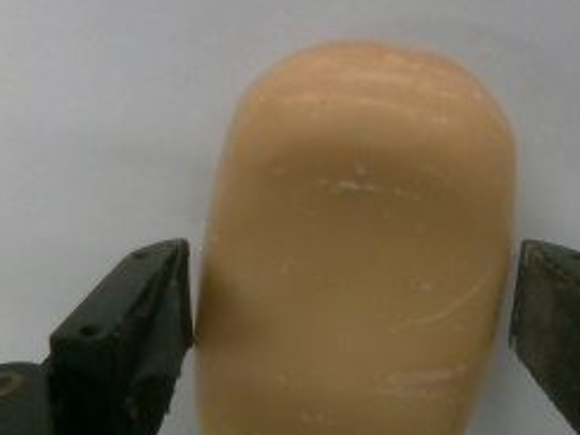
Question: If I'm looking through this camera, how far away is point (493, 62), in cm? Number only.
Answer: 11.3

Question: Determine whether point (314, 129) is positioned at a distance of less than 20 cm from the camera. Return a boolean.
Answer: true

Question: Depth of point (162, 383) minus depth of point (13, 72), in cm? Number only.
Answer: -4.6

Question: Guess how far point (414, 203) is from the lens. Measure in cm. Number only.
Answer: 8.1

